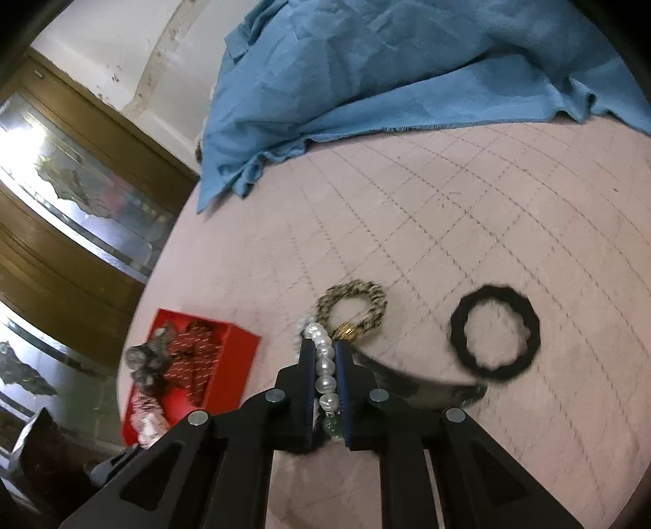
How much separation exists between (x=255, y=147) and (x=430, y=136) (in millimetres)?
323

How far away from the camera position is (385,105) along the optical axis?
0.25 metres

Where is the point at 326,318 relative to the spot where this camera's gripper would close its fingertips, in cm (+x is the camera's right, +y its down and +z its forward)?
(0.2, -0.7, 5.9)

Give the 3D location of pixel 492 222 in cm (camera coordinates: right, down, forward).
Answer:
(11.8, -4.0, 13.9)

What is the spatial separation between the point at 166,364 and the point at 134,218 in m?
0.96

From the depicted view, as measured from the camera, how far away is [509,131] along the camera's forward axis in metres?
0.15

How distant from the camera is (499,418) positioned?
0.09 m

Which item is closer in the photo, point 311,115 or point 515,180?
point 515,180

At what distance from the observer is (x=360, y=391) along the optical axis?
3.26 inches

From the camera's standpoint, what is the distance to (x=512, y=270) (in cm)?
11.9

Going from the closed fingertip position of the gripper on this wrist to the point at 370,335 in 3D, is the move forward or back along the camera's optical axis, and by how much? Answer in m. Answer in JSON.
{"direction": "forward", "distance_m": 0.031}

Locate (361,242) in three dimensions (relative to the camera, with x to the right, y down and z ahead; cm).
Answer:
(3.3, -3.1, 20.4)

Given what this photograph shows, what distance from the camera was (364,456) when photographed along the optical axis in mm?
122

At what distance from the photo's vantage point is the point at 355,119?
29.1 centimetres

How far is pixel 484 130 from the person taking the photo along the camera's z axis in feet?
0.57

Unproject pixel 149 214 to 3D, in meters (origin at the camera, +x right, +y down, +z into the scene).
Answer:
(-0.784, -0.299, 0.907)

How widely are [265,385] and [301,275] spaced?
103 millimetres

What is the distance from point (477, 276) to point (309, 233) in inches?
6.55

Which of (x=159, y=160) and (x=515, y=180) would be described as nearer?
(x=515, y=180)

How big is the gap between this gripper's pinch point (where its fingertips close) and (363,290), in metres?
0.06

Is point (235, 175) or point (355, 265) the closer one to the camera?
point (355, 265)

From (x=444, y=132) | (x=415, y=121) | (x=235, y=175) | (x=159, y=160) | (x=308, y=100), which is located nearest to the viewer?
(x=444, y=132)

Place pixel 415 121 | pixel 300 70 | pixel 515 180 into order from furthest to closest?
1. pixel 300 70
2. pixel 415 121
3. pixel 515 180

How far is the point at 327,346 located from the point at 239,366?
0.12 m

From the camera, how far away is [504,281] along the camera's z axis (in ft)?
0.40

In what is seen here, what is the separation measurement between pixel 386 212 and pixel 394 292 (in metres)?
0.08

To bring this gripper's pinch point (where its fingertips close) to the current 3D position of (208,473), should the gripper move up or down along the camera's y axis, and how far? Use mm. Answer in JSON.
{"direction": "down", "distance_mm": 20}
